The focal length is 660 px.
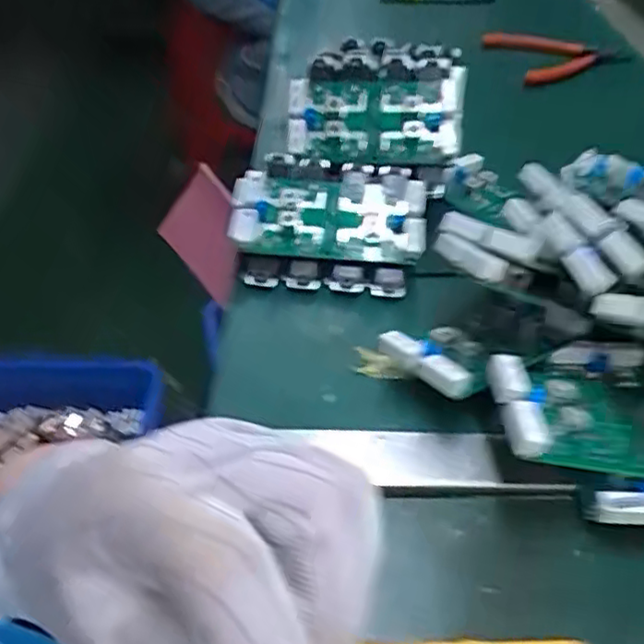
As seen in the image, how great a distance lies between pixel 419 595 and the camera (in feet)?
0.87

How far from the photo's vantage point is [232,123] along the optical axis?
1.95 meters

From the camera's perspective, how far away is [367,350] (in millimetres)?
355

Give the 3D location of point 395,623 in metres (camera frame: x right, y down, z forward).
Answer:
(0.029, 0.120, 0.262)

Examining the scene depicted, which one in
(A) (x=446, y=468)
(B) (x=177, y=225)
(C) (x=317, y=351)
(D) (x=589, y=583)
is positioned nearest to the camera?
(D) (x=589, y=583)

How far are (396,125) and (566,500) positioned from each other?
0.843 ft

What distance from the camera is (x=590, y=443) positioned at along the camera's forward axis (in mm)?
275

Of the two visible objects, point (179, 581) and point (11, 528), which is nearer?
point (179, 581)

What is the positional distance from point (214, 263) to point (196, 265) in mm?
35

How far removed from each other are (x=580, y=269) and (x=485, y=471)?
108 millimetres

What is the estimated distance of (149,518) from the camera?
15.5 centimetres

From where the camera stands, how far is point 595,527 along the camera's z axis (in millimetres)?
277

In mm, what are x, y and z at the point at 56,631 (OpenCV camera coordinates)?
(-72, 85, 180)

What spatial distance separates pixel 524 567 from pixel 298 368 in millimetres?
158

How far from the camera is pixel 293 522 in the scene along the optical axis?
164 millimetres

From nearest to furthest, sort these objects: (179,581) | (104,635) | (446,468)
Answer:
(179,581) < (104,635) < (446,468)

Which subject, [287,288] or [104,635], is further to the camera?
[287,288]

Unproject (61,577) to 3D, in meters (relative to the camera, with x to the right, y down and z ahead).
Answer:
(-0.068, 0.067, 0.172)

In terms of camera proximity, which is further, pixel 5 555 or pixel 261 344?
pixel 261 344

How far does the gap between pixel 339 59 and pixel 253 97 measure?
54.69 inches

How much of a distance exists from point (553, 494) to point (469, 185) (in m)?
0.26

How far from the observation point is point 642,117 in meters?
0.64

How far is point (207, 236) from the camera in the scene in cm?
48.6
